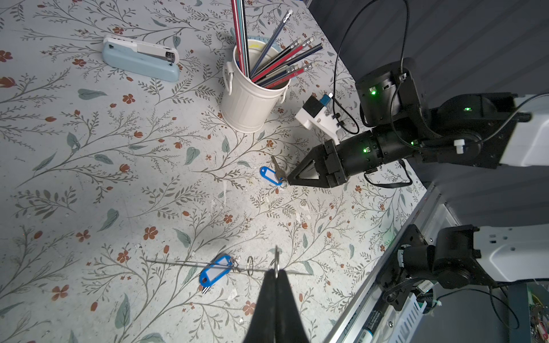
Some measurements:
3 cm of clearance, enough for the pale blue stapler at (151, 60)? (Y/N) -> N.
